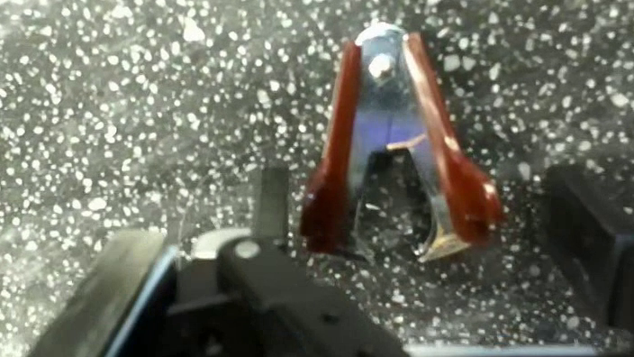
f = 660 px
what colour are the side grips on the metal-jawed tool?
Reddish brown
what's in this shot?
A staple remover with metal jaws and coloured grips lies on a speckled surface, with dark gripper parts along the bottom and right edge.
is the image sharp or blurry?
Blurry
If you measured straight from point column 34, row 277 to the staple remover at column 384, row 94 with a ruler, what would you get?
124 mm
